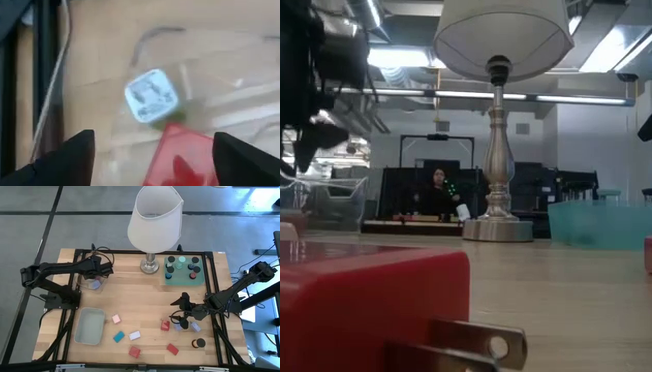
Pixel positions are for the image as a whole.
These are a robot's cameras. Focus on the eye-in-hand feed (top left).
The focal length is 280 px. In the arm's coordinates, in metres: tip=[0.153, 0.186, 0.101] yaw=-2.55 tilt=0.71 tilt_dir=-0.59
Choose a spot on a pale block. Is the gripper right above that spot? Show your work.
Pale block: pixel (149, 98)
Where the gripper would land: (182, 158)
Error right in the picture ≈ -0.019 m
Error up in the picture ≈ 0.040 m
Picture right, in the arm's axes = (cos(yaw), sin(yaw)) = (cos(-2.55), sin(-2.55)) = (-0.830, -0.558)
Picture up, in the arm's axes = (-sin(yaw), cos(yaw)) = (0.558, -0.830)
Move = error right × picture right + error up × picture up = -0.019 × (-0.830, -0.558) + 0.040 × (0.558, -0.830) = (0.038, -0.023) m
Target = tip + move = (0.153, 0.186) + (0.038, -0.023) = (0.191, 0.163) m
Length of the move = √(0.038² + (-0.023)²) = 0.044 m
Lined up (within 0.02 m)? 0.044 ≥ 0.02, so no
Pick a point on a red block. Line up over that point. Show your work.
Red block: pixel (181, 175)
Where the gripper would land: (182, 158)
Error right in the picture ≈ -0.001 m
Error up in the picture ≈ -0.011 m
Picture right, in the arm's axes = (cos(yaw), sin(yaw)) = (cos(-2.55), sin(-2.55)) = (-0.830, -0.558)
Picture up, in the arm's axes = (-sin(yaw), cos(yaw)) = (0.558, -0.830)
Move = error right × picture right + error up × picture up = -0.001 × (-0.830, -0.558) + (-0.011) × (0.558, -0.830) = (-0.005, 0.010) m
Target = tip + move = (0.153, 0.186) + (-0.005, 0.010) = (0.148, 0.196) m
Length of the move = √((-0.005)² + 0.010²) = 0.011 m
Already lined up (within 0.02 m)? 0.011 < 0.02, so yes
